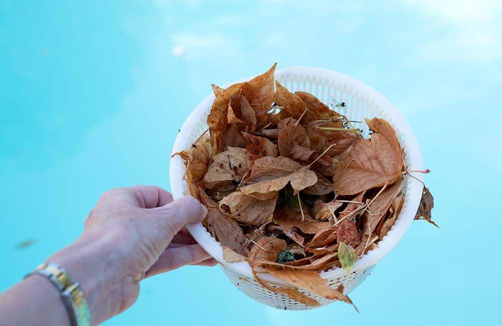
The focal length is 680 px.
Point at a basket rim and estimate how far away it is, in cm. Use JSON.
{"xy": [370, 254], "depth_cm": 49.1}
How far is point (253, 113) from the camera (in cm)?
55.3
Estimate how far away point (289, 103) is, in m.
0.563
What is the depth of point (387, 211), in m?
0.520
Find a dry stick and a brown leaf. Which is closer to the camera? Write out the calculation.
Dry stick: at (337, 129), depth ≈ 56.3 cm
Brown leaf: at (311, 283), depth ≈ 46.6 cm
Compare the depths: 46.6 < 56.3
Closer: brown leaf
